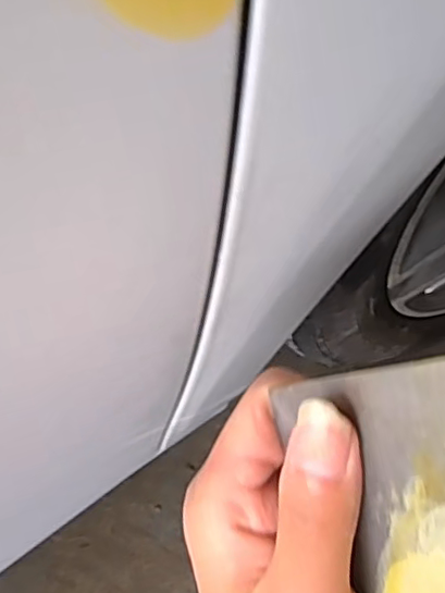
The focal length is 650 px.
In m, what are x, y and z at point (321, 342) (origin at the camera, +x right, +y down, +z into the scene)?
(0.079, 0.038, 0.508)

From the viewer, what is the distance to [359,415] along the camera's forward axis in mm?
155

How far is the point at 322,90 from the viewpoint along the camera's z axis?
15.5 cm

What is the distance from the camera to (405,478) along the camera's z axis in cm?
15.2

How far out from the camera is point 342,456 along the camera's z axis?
6.09 inches

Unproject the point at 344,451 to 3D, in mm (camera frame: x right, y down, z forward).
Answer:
(30, 38, 154)

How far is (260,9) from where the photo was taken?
12.3cm

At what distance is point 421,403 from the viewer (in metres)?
0.139

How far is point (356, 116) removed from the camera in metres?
0.170

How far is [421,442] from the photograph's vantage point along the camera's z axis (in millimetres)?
143

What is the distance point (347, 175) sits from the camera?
187 millimetres

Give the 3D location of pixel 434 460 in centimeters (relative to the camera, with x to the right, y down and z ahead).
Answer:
(4.9, 3.8, 14.3)
